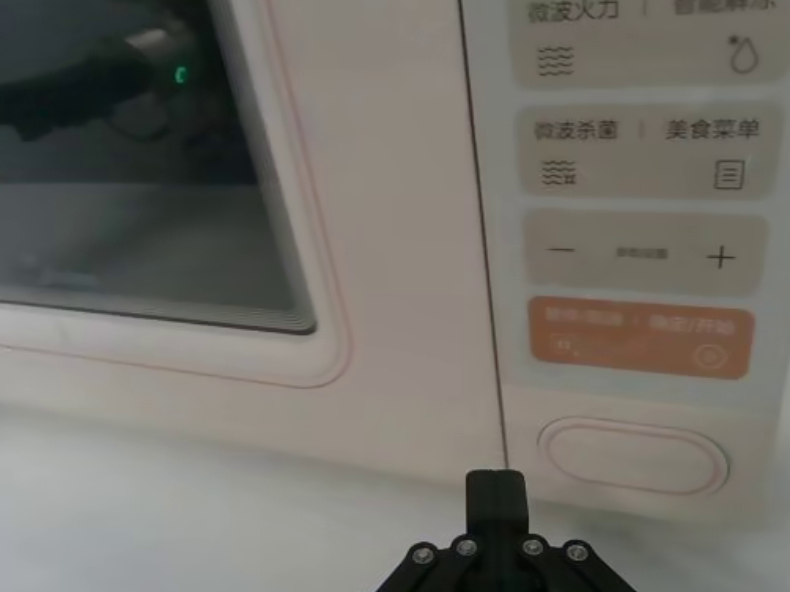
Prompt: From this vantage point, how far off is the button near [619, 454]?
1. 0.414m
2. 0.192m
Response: 2. 0.192m

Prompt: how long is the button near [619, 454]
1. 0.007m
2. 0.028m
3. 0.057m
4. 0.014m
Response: 3. 0.057m

